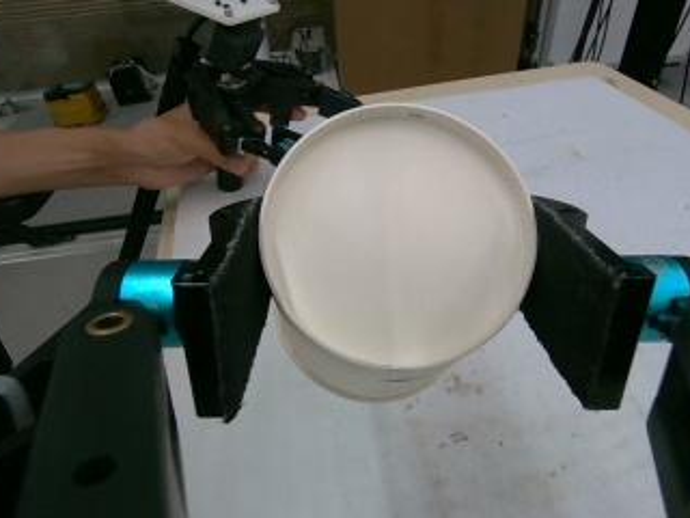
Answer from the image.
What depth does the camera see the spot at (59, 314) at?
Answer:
Roughly 51.6 inches.
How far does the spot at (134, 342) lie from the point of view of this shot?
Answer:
Roughly 2.6 inches.
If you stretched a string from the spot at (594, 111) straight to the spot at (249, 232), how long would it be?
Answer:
Around 20.9 inches, point to point.
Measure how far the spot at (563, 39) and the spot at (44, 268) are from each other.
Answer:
I get 80.8 inches.
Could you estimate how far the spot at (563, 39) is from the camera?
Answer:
The depth is 72.3 inches.
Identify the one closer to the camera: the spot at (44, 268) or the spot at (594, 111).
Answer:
The spot at (594, 111) sits closer.
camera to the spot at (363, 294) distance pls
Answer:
Depth: 3.7 inches.
